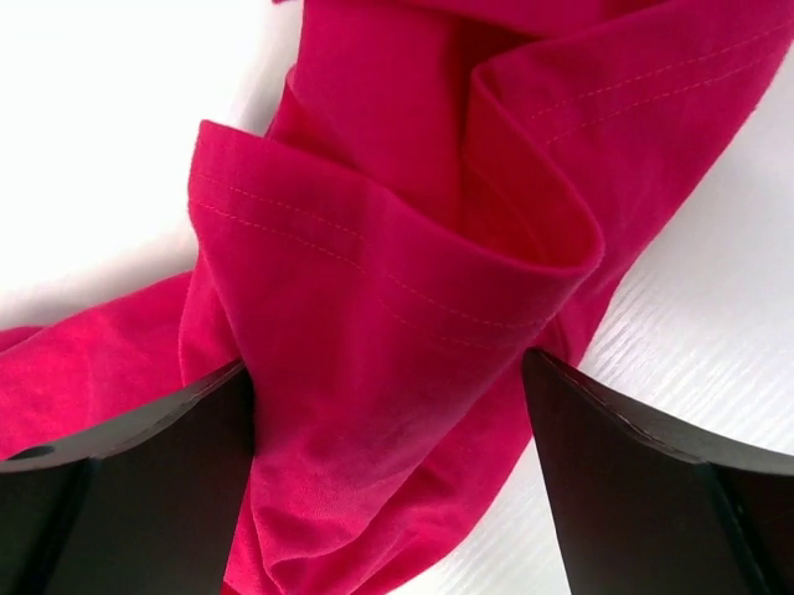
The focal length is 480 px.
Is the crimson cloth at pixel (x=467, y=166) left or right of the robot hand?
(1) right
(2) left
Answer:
(1)
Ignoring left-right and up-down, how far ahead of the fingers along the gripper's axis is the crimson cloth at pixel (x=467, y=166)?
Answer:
19mm
